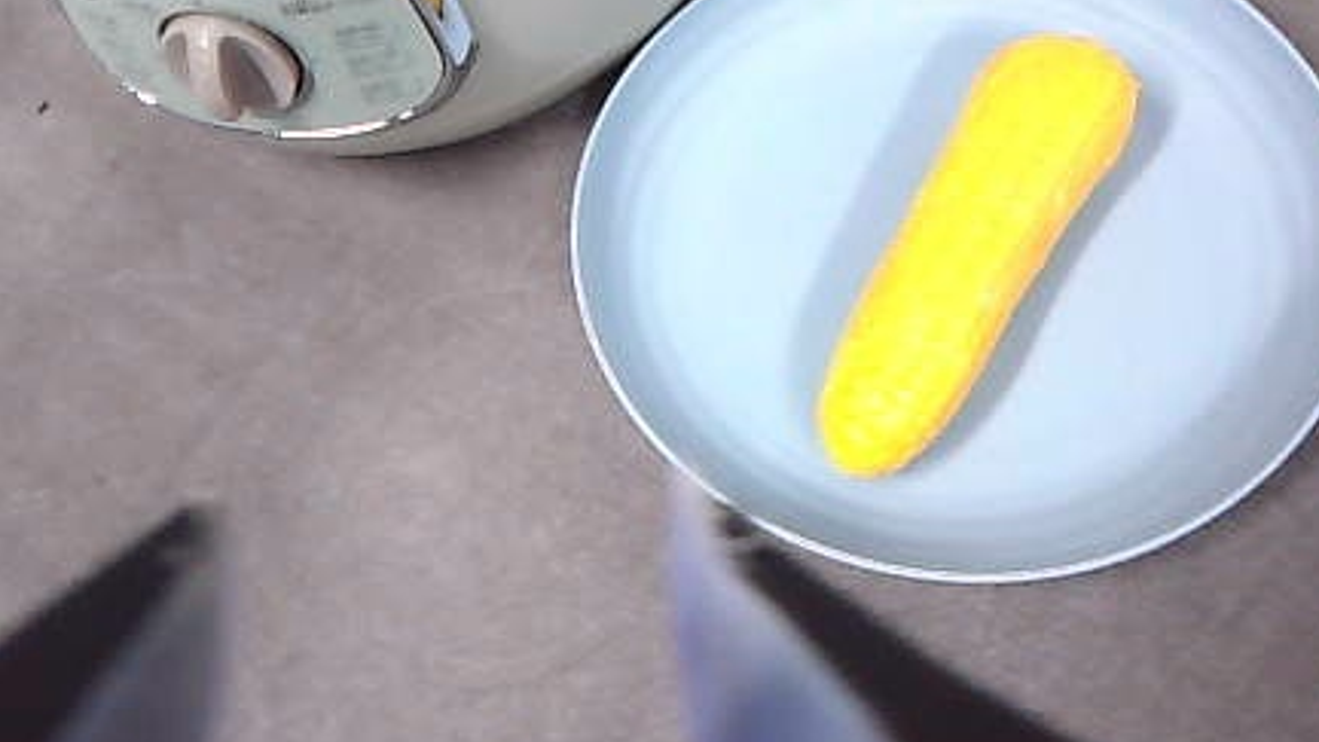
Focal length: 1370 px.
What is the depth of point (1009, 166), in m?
0.353
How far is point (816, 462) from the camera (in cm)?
36.6
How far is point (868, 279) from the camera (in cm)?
36.0
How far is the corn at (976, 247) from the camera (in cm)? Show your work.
Real span ≈ 13.1 cm
Edge pixels: (856, 474), (1087, 41)
Span in pixels = sqrt((1087 - 856)^2 + (474 - 41)^2) = 491 px
Depth = focal length * real span / span in pixels = 1370 * 13.1 / 491 = 36.6 cm
